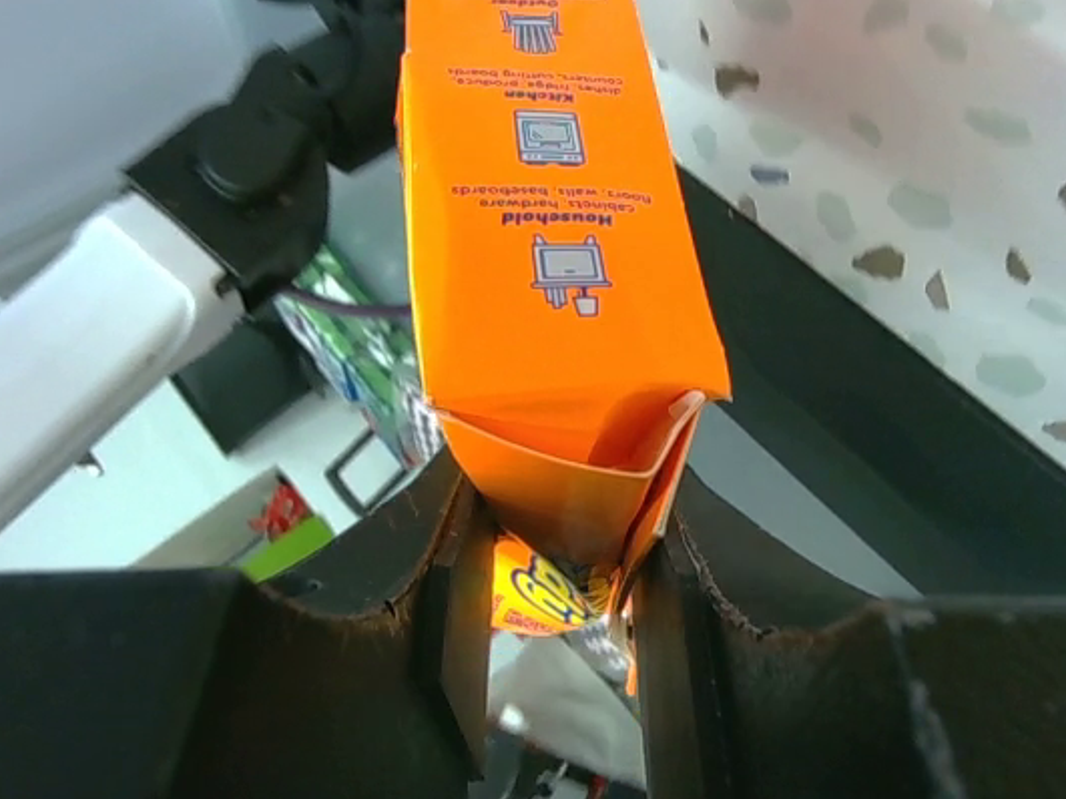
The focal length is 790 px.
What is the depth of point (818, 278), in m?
0.272
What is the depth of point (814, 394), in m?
0.307
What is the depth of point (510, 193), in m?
0.108
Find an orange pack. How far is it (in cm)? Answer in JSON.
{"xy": [571, 354], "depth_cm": 9.4}
